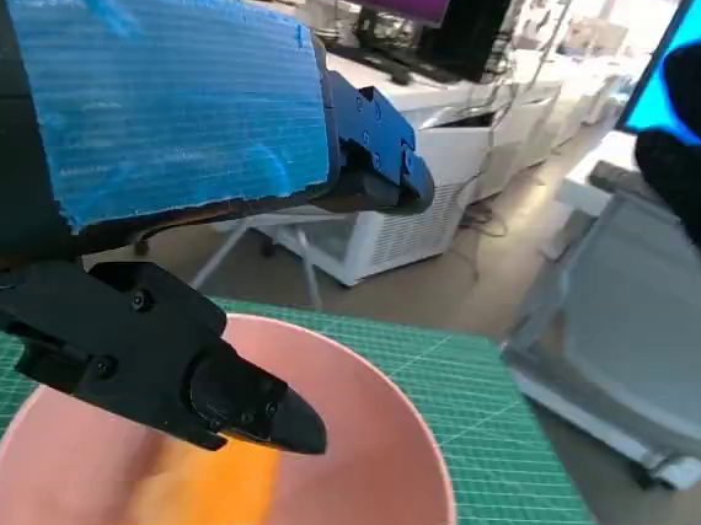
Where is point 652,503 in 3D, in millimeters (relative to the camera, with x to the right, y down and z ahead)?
(826, 661, 1332)

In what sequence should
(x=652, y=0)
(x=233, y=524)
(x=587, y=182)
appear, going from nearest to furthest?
1. (x=233, y=524)
2. (x=587, y=182)
3. (x=652, y=0)

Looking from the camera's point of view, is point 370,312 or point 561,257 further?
point 370,312

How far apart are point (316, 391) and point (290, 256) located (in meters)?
1.600

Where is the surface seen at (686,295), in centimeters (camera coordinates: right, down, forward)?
(59.1, 5.9, 86.1)

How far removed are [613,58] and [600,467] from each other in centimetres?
436.1

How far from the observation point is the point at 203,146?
0.217ft

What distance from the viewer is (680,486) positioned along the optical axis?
1.367m

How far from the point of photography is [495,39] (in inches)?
67.24

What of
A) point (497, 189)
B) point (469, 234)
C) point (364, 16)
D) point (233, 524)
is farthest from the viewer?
point (497, 189)

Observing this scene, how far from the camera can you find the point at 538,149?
3632 mm

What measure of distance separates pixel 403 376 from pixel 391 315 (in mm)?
1331

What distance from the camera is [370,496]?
0.263 m

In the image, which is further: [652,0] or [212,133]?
[652,0]

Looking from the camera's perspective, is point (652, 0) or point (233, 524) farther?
point (652, 0)

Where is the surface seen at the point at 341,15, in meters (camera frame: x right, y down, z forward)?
(-0.036, -0.936, 1.826)

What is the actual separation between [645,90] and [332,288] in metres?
1.129

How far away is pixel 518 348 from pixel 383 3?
1180 mm

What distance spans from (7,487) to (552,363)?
41.41 inches

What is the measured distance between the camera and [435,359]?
46.4 cm

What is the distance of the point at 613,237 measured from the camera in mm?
904

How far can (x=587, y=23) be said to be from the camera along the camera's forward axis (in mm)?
4511

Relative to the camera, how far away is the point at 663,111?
987 millimetres
